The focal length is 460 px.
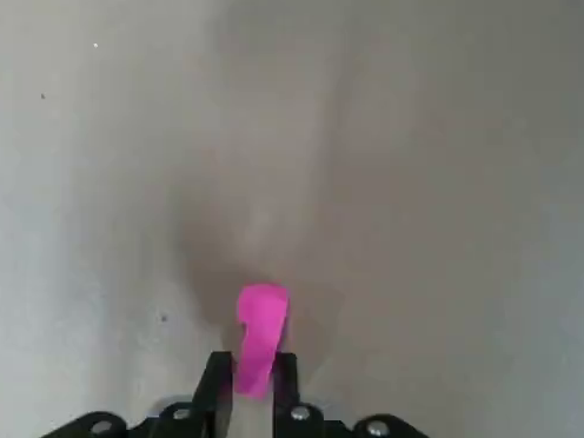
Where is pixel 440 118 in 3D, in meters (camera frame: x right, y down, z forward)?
(0.046, -0.031, 0.144)

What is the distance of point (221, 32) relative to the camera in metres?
0.14

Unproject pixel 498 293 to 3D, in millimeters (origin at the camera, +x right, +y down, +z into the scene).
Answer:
(69, 25, 155)

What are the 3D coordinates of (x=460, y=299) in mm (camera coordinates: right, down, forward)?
(57, 27, 155)

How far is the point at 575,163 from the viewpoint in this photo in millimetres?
146

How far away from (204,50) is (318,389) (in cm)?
12.1

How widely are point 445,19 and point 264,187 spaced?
2.93 inches

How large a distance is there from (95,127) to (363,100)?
0.09 meters

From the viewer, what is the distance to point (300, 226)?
151mm

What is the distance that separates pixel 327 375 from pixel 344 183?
0.07 m

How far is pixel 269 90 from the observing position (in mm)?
142

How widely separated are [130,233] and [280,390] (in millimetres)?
73

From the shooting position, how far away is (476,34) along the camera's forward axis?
0.455 ft

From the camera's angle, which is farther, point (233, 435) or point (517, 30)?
point (233, 435)

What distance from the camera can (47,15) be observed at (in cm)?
13.8

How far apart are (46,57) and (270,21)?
71 mm

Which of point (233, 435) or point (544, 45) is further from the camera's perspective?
point (233, 435)

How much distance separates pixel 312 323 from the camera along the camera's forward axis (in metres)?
0.16

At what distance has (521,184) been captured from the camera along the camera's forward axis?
0.483 ft

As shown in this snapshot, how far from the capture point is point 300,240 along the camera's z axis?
0.498ft

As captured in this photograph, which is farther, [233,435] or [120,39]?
[233,435]
